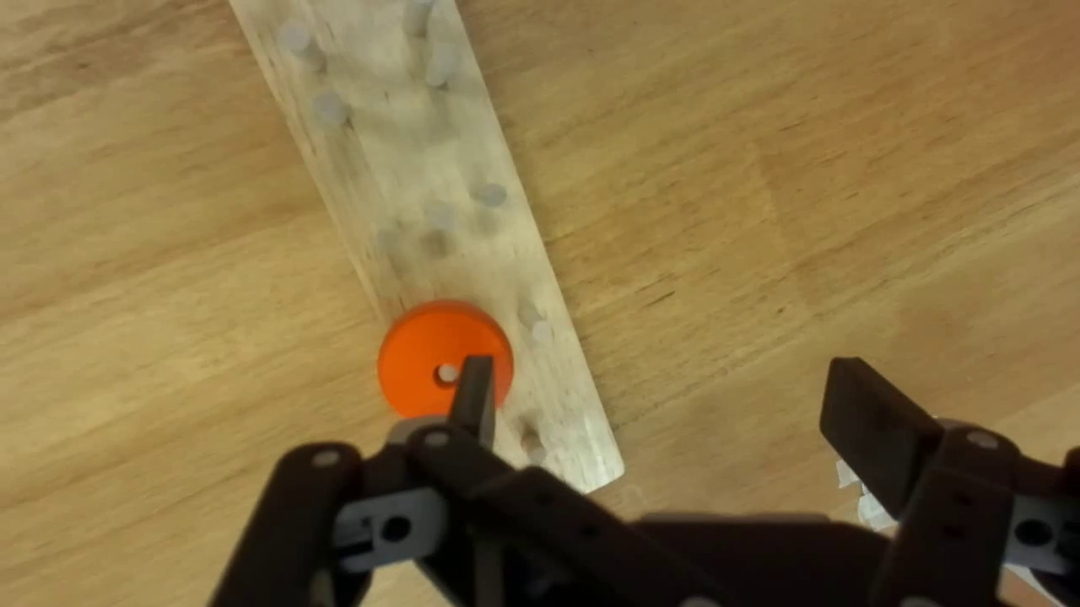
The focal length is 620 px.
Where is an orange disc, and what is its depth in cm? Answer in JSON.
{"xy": [444, 331], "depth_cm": 17.8}
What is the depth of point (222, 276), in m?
0.178
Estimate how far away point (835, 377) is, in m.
0.154
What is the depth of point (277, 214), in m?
0.178
